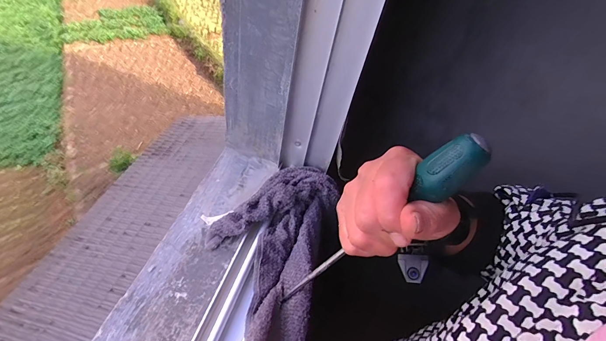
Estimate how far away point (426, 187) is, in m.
0.251
